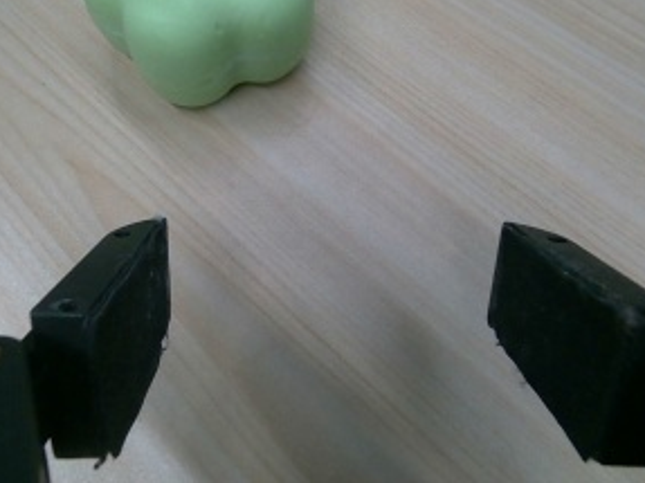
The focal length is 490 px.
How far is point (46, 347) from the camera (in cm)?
6.4
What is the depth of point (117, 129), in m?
0.147
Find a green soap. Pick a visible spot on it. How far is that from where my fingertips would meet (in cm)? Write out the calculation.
Where the fingertips would meet: at (321, 241), depth ≈ 11.2 cm
Green soap: at (198, 5), depth ≈ 12.0 cm
Ahead = object depth - fingertip depth = 12.0 - 11.2 = 0.8 cm
Right of the fingertips ≈ -2.9 cm
Down from the fingertips ≈ -5.8 cm
Total distance = √(ahead² + right² + down²) = √(0.8² + (-2.9)² + (-5.8)²) = 6.5 cm
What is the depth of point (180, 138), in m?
0.146
